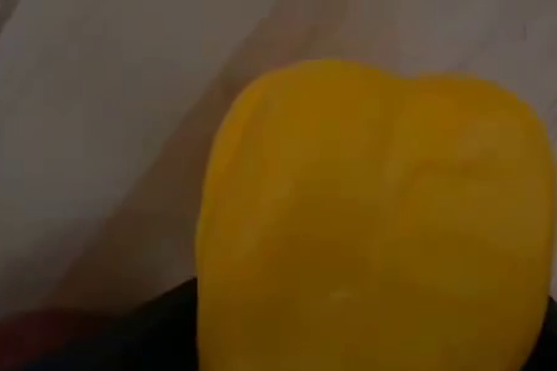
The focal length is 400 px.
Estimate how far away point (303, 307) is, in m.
0.071
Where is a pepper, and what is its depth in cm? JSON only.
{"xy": [374, 235], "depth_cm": 6.9}
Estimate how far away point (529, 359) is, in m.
0.078
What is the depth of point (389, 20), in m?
0.108
